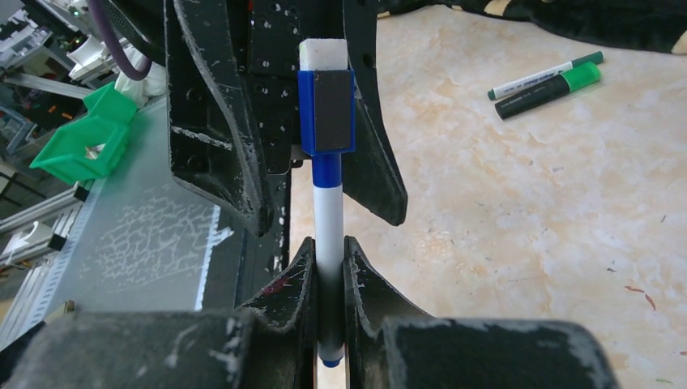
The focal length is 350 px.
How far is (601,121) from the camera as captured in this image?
1.157ft

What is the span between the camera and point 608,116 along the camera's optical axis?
0.352 m

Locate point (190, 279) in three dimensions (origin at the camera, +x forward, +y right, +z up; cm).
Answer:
(47.8, -21.0, -11.3)

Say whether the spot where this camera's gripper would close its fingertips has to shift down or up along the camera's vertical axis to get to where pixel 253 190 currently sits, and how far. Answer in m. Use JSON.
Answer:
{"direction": "up", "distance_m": 0.023}

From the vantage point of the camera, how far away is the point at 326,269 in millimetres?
103

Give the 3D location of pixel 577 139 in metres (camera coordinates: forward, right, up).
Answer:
(0.353, 0.238, 0.058)

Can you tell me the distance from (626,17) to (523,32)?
4.46 inches

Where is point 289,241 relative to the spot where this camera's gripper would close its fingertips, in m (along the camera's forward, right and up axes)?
(0.302, -0.066, -0.036)

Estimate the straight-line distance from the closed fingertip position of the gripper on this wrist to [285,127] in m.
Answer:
0.065

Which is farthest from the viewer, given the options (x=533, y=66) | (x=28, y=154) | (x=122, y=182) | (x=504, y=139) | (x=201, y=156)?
(x=28, y=154)

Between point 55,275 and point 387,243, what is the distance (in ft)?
2.101

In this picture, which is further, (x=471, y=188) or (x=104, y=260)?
(x=104, y=260)

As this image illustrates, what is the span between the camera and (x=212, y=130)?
156 mm

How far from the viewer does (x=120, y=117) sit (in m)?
0.840

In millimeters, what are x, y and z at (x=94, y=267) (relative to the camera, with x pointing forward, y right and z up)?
(596, -429, -120)

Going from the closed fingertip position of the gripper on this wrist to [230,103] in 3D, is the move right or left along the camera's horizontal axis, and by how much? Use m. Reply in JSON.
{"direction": "left", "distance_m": 0.036}

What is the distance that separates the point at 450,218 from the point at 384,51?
13.56 inches

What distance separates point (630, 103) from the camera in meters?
0.350

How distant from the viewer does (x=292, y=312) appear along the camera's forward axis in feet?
0.237

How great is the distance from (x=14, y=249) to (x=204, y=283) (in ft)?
1.842

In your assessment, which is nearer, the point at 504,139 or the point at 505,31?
the point at 504,139

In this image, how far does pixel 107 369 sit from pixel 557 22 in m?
0.551

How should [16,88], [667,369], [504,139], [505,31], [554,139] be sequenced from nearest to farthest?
[667,369] < [554,139] < [504,139] < [505,31] < [16,88]

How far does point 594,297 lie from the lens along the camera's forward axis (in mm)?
276

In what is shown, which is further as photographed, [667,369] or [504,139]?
[504,139]

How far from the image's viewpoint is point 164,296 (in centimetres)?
48.2

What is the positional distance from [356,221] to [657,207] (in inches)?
11.03
